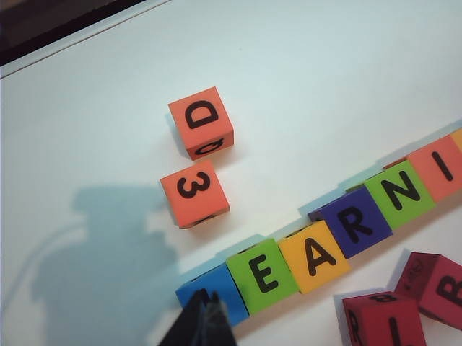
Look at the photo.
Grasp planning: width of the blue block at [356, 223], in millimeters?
Approximately 49 mm.
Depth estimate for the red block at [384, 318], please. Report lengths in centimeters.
Approximately 28.5 cm.
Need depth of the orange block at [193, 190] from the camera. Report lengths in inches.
Approximately 12.1 in.
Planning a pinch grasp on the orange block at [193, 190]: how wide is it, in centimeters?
Approximately 4.9 cm.
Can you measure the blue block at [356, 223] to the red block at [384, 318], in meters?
Approximately 0.084 m.
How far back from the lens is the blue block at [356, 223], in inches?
Approximately 11.8 in.
